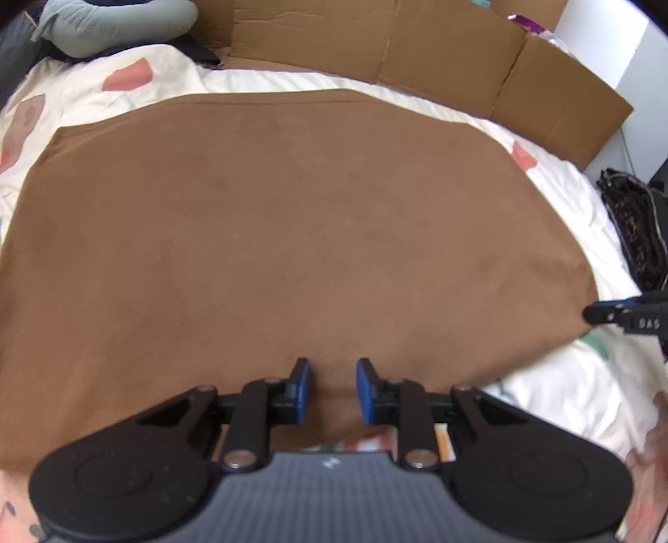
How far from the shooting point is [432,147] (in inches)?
10.70

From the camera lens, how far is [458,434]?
0.078 meters

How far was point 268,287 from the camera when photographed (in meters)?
0.173

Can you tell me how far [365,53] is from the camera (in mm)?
390

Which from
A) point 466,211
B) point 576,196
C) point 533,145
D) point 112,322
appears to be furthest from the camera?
point 533,145

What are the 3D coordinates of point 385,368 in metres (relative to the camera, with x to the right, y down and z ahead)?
(0.031, 0.040, 0.158)

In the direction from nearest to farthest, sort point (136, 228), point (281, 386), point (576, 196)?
point (281, 386), point (136, 228), point (576, 196)

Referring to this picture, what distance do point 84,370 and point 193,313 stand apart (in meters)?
0.076

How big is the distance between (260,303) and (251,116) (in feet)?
0.661

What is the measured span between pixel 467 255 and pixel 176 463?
214mm

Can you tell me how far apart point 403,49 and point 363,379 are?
1.646 ft

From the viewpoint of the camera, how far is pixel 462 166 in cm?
26.1

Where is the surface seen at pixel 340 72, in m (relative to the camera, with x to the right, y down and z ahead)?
(0.020, -0.380, 0.429)

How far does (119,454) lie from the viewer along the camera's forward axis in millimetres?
49

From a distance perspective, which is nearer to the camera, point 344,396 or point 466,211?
point 344,396

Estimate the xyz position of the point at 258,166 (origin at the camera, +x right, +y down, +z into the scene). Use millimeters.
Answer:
(-55, -100, 223)

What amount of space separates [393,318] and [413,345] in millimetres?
20

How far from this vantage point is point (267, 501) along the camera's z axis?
0.148 feet

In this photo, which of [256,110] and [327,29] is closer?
[256,110]

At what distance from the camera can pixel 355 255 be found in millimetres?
193

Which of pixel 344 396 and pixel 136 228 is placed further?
pixel 136 228

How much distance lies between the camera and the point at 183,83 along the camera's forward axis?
28.6cm

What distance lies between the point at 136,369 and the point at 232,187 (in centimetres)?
14.2
